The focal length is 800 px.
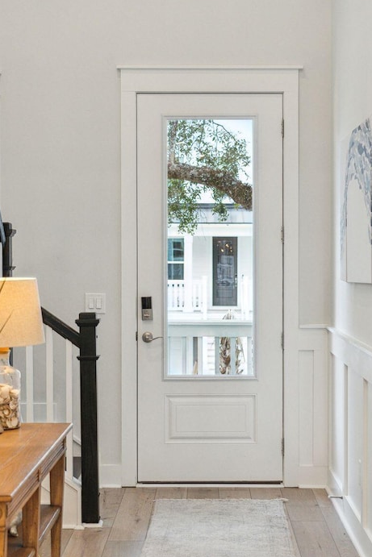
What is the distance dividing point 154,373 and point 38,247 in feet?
3.28

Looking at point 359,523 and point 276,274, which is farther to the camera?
point 276,274

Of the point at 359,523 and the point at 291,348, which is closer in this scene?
the point at 359,523

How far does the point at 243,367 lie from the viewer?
4.67 meters

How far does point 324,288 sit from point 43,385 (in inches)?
68.5

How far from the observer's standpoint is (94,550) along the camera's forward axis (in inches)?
142

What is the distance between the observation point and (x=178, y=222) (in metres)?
4.67

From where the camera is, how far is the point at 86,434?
3.85 m

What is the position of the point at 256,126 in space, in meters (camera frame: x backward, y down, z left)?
(-4.66, -0.89, -0.41)

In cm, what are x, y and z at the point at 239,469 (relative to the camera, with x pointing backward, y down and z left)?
(-466, 113, -31)

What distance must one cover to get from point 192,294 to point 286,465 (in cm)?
114

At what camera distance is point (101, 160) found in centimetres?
468

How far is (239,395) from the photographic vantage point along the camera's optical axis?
4659 mm

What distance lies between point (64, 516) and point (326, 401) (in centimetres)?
165

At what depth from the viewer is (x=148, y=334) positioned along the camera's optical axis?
4.63 m

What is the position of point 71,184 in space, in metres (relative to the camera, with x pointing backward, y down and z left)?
(-4.68, -0.55, 0.67)

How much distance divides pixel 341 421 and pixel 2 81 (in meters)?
2.72

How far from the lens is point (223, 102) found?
466 cm

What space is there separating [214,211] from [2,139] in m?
1.30

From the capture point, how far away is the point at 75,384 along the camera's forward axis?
15.4 ft
